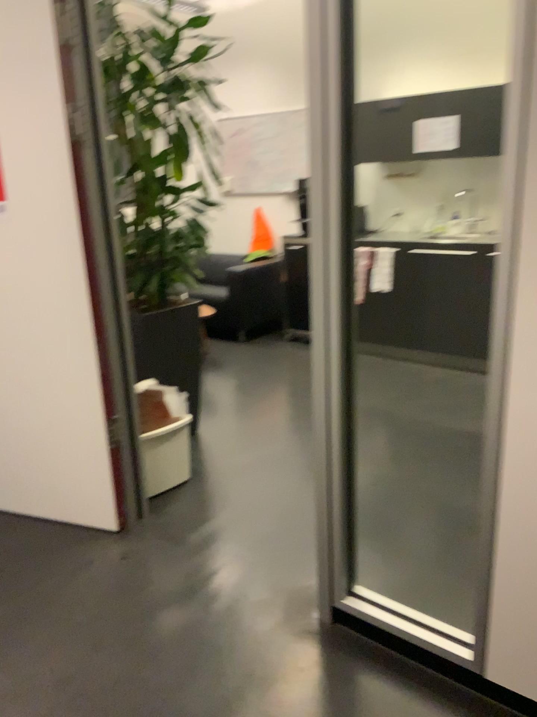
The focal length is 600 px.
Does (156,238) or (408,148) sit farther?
(408,148)

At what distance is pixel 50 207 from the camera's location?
2111mm

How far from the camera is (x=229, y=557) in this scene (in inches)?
87.3

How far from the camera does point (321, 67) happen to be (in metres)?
1.43

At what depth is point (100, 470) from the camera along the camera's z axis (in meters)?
2.36

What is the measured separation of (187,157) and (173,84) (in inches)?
13.1

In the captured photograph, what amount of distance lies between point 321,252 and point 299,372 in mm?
2754

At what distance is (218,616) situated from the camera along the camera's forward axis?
75.4 inches

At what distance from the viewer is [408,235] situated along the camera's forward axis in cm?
483

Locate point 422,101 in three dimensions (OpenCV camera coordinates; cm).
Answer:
(106, -170, 407)

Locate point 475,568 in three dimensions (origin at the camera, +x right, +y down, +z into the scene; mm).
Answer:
(705, 737, 2027)

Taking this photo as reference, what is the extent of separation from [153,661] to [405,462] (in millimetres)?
1565

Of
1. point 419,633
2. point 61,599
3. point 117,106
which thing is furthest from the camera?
point 117,106

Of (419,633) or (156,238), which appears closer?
(419,633)

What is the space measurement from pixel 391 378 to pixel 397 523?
1.73 m

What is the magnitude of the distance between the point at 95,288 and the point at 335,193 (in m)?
1.07

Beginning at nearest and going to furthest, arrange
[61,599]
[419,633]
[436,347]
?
[419,633], [61,599], [436,347]

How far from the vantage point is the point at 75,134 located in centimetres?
205

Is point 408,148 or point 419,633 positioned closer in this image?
point 419,633

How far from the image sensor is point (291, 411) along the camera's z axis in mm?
3615

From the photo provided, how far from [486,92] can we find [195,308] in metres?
2.53

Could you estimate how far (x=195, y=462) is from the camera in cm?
300

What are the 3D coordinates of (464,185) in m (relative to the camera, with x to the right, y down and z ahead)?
(1.48, -1.25, 4.51)
